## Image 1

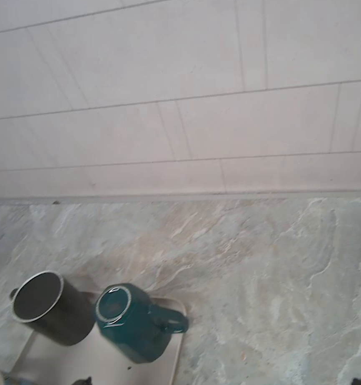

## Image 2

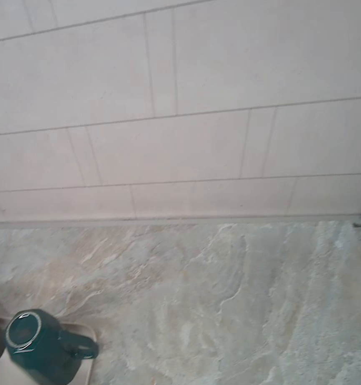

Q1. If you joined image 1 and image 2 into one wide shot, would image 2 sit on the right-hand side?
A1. Yes.

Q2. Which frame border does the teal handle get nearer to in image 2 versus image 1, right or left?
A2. Left.

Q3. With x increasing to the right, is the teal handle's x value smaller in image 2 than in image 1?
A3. Yes.

